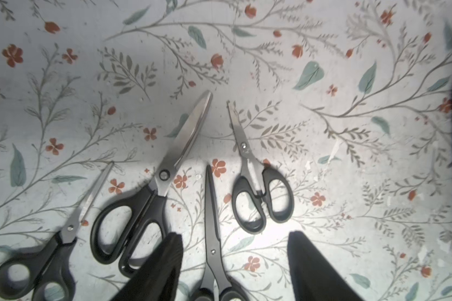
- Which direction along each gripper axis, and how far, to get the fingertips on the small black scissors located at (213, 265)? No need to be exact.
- 2 cm to the left, 9 cm down, 4 cm forward
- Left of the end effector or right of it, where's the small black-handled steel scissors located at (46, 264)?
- left
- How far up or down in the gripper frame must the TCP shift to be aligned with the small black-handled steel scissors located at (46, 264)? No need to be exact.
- 8 cm down
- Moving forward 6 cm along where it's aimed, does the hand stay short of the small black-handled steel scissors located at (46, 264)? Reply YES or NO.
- NO
